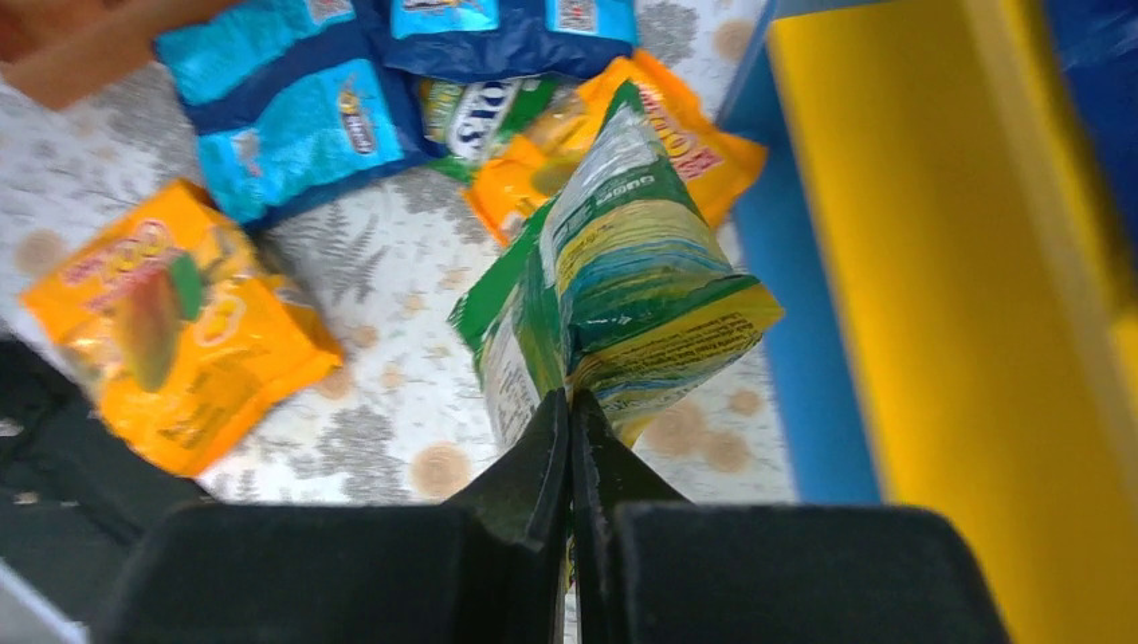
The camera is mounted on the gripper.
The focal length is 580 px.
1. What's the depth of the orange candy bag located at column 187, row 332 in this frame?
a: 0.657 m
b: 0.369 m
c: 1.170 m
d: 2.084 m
b
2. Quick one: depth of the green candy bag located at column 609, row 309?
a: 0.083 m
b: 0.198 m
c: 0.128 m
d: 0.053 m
c
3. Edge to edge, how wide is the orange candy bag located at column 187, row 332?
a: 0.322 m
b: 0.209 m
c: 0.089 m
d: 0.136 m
d
